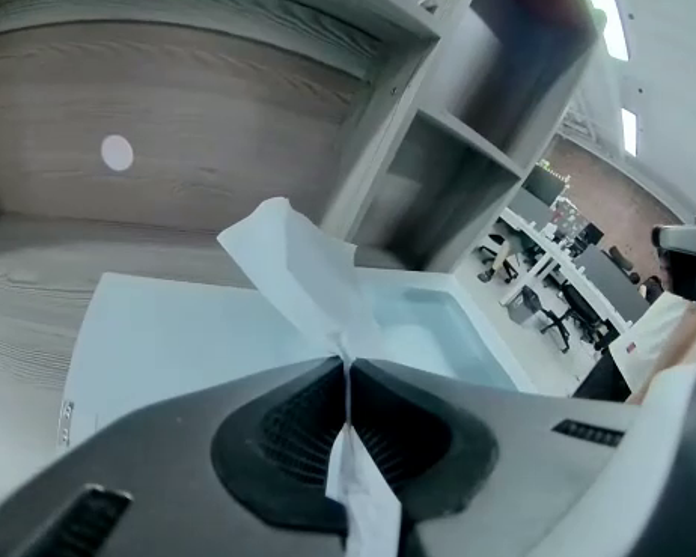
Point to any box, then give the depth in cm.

(166,336), 19.9 centimeters

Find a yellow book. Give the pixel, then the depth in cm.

not found

